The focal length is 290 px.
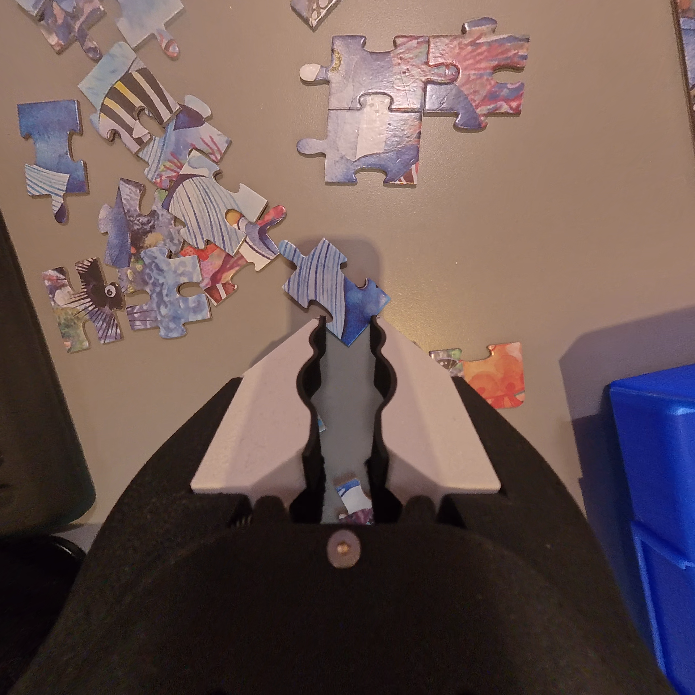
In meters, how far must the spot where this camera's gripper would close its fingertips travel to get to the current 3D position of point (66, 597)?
0.228

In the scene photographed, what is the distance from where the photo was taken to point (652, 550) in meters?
0.121

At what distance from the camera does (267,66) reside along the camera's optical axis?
14.7cm

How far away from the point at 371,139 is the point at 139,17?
0.134 metres

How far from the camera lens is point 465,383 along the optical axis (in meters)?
0.091

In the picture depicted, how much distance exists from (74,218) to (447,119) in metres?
0.205

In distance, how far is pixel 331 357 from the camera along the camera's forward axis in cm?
15.8

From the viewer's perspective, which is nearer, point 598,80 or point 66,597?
point 598,80

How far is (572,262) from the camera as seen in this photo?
14.6cm

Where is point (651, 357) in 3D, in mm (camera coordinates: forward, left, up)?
(147, -153, -5)

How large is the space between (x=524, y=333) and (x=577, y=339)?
0.026 metres

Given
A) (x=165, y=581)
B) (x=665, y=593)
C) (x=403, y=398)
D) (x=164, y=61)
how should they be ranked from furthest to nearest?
(x=164, y=61), (x=665, y=593), (x=403, y=398), (x=165, y=581)

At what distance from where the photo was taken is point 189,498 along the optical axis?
0.060 meters

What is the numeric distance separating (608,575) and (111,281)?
0.222 metres

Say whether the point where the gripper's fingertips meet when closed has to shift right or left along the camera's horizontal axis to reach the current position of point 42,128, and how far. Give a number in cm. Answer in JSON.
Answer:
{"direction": "left", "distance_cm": 16.4}

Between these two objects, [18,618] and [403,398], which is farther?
[18,618]

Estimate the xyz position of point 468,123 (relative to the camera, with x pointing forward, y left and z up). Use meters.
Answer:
(0.143, -0.060, 0.110)

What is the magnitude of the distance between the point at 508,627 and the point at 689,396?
122mm

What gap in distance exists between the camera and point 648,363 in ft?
0.484

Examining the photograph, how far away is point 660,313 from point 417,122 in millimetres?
154

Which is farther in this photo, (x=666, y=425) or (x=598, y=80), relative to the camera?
(x=598, y=80)

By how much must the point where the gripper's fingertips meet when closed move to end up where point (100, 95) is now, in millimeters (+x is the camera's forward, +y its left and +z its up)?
(0, 130, 117)

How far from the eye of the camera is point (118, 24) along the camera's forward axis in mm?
149

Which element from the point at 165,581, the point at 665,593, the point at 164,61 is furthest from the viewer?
the point at 164,61

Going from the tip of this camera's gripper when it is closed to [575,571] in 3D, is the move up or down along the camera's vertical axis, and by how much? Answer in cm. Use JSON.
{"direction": "down", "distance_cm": 5.4}

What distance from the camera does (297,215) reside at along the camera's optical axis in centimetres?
15.3

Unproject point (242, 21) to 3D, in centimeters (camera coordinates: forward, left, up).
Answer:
(14.6, 5.3, 16.3)
